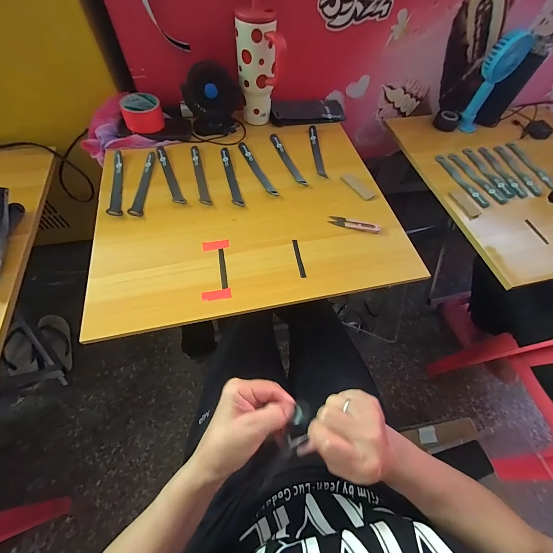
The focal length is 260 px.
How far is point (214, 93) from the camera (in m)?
0.597
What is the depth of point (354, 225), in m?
0.527
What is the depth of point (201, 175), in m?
0.581
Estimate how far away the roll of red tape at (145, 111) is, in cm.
63.4
